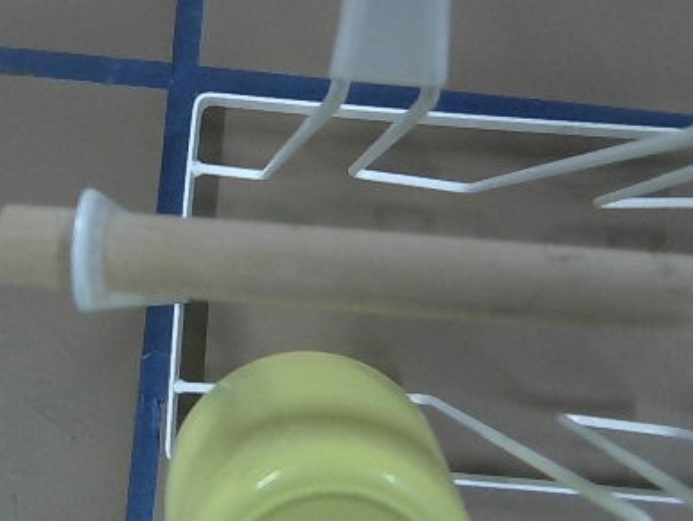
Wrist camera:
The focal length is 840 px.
I'm trying to figure out if the point at (43, 327) or the point at (458, 279) is closer to the camera. Which? Reply in plain English.

The point at (458, 279) is in front.

the depth at the point at (491, 279)? A rough figure will do. Reply in plain English.

132 mm from the camera.

I'd like the distance from the camera to the point at (659, 148). A rough figure will do. Reply in plain English.

Around 309 mm.

Work out how far the point at (616, 275) is from the camera's viewpoint. A rough figure will do. Reply in plain English.

134 mm.

Taking depth into account, what's the distance between the point at (659, 148) and the point at (616, 275)? A rough figure will do. Reply in plain English.

Just about 192 mm.

Of the point at (11, 311) and the point at (245, 261), which is a longer way from the camera? Reply in plain English.

The point at (11, 311) is deeper.

what is distance between the point at (43, 327) and the point at (245, 261)
A rough figure will do. Reply in plain English.

That's roughly 190 mm.

